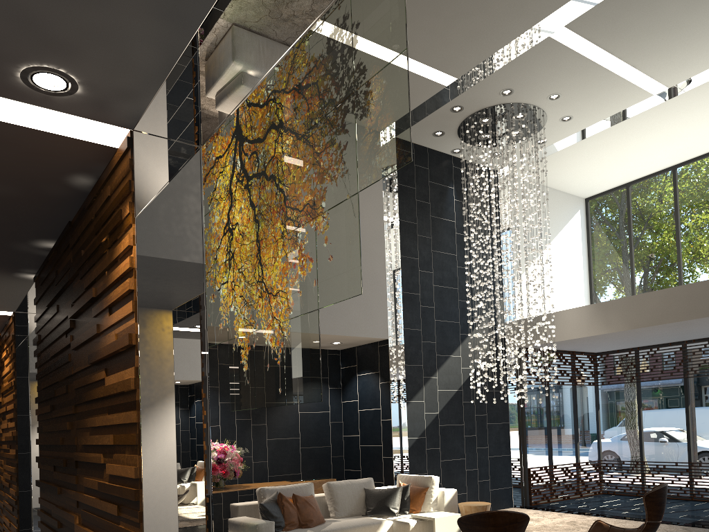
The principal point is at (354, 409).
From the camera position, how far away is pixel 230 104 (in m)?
2.38

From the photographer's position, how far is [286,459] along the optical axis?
929 cm

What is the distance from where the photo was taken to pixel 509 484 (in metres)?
10.3

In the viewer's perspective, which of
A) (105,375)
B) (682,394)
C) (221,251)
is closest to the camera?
(105,375)

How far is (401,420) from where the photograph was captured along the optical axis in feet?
29.5

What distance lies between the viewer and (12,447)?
6344mm

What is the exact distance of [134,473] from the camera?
2495mm

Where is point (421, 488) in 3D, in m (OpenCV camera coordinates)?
(0.82, 0.96, 7.31)

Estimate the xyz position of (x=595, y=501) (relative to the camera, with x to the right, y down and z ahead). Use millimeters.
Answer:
(4382, 1664, 10842)

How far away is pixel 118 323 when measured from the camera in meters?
2.75

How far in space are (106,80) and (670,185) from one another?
1110 centimetres

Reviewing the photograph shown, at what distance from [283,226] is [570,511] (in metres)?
7.56

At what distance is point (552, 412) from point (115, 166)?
9.73 meters

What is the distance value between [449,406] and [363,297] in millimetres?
2303

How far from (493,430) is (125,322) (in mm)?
8265

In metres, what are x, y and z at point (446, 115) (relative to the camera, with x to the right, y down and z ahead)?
(1.33, -4.24, 8.60)

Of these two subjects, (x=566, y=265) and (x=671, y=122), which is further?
(x=566, y=265)

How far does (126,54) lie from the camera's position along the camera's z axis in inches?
80.7

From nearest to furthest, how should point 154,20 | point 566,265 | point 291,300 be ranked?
point 154,20, point 291,300, point 566,265

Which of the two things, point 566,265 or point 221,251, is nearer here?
point 221,251

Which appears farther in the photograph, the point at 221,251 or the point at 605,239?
the point at 605,239

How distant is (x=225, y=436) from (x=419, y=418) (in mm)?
2945

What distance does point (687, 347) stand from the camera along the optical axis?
10.5 metres
